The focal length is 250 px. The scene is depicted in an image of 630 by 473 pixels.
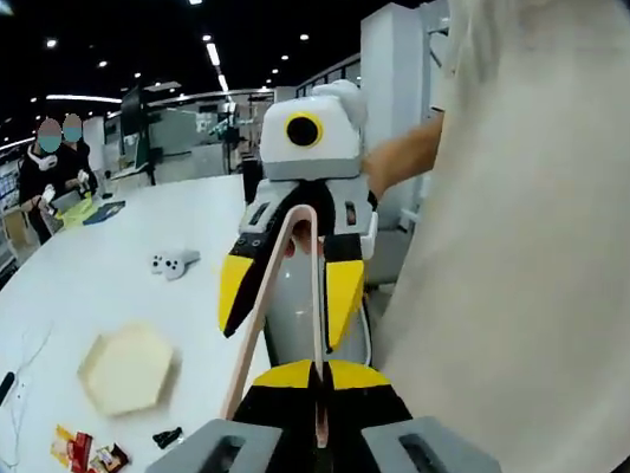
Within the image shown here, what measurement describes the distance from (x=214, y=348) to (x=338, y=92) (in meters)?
0.432

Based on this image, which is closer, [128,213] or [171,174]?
[128,213]

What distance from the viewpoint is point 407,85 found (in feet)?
6.163

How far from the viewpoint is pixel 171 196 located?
1.250m

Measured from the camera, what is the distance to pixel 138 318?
16.98 inches

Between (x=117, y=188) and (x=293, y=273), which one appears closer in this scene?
(x=293, y=273)

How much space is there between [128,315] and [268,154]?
52.1 centimetres

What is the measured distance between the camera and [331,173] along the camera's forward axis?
0.192m

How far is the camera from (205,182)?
153.3cm

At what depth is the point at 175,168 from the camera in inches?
179.86

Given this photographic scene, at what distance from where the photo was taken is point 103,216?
98.4 cm

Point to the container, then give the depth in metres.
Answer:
[128, 367], 0.310 metres

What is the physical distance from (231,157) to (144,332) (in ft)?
15.547

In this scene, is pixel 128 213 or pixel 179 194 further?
pixel 179 194

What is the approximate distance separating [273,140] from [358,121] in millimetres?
71

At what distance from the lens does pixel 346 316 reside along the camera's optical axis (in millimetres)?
119

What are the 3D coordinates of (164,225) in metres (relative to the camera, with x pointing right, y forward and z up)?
(-0.610, 0.891, 0.049)

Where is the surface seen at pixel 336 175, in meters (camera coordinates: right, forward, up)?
(0.017, 0.194, 0.048)
